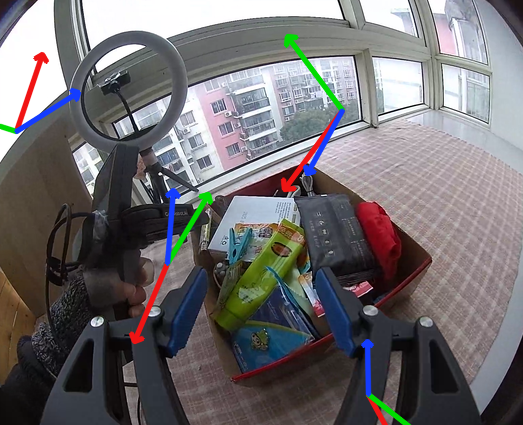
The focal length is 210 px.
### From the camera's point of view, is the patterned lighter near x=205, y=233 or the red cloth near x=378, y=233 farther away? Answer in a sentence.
Between the red cloth near x=378, y=233 and the patterned lighter near x=205, y=233, the object deeper in the scene is the patterned lighter.

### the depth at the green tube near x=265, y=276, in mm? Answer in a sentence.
The distance between the lens and the green tube near x=265, y=276 is 231 millimeters.

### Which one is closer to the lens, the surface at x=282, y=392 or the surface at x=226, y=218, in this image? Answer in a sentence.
Of the two, the surface at x=282, y=392 and the surface at x=226, y=218, the one nearest the camera is the surface at x=282, y=392.

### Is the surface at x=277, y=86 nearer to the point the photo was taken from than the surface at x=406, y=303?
No

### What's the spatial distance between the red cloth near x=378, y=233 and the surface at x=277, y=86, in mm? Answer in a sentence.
The red cloth near x=378, y=233 and the surface at x=277, y=86 sit about 542 millimeters from each other.

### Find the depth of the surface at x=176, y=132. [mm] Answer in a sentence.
The range from the camera to the surface at x=176, y=132 is 505 millimeters.

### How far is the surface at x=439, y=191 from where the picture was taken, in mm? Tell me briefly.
The surface at x=439, y=191 is at a depth of 357 millimeters.

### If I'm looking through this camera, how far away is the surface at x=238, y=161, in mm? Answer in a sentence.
The distance from the camera to the surface at x=238, y=161 is 626 millimeters.

